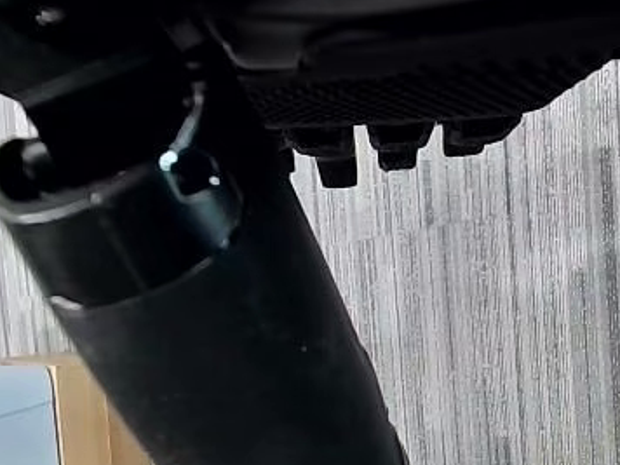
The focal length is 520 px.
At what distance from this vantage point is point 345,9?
59 mm

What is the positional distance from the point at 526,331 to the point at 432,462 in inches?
9.24

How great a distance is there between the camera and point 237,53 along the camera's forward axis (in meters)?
0.066

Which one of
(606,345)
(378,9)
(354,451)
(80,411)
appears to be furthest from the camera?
(80,411)

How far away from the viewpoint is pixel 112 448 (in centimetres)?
115.0

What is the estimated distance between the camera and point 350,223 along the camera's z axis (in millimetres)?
830

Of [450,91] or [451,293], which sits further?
[451,293]

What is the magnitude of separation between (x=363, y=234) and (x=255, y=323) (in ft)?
2.434

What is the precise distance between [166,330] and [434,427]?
0.707 metres

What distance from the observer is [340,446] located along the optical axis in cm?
8.6

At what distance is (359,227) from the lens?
0.816 meters

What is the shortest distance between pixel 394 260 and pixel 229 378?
2.312ft

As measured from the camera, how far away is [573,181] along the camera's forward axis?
605mm

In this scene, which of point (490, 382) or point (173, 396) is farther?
point (490, 382)

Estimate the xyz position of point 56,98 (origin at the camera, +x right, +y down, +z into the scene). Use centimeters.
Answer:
(-2.9, -1.5, 6.7)

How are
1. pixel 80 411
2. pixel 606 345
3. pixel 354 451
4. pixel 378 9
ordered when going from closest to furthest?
pixel 378 9 < pixel 354 451 < pixel 606 345 < pixel 80 411

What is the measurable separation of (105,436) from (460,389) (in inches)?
33.03

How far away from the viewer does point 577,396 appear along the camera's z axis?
0.581 meters

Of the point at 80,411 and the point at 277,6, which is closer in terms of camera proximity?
the point at 277,6

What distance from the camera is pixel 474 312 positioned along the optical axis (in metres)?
0.675

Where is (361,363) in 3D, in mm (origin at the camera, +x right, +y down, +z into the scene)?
(9, 23, 92)

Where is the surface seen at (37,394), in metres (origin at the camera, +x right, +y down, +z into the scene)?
(-0.550, 0.328, 1.071)

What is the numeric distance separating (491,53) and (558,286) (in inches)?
24.00
